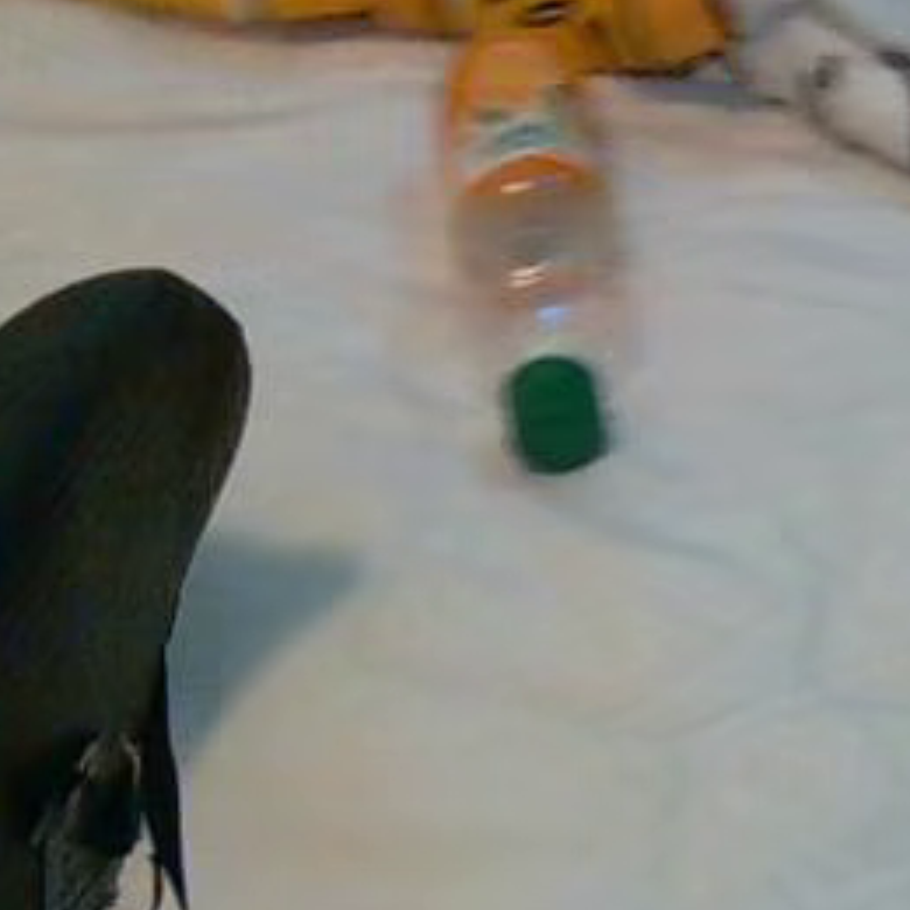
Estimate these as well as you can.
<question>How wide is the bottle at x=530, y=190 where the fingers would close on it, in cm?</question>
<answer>around 5 centimeters</answer>
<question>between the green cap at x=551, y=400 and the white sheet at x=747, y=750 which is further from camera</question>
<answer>the green cap</answer>
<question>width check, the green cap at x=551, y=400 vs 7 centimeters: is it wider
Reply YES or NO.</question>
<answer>NO</answer>
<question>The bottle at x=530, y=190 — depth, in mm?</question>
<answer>around 461 millimeters</answer>
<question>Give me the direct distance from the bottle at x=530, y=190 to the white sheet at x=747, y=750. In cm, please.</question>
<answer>around 19 centimeters</answer>
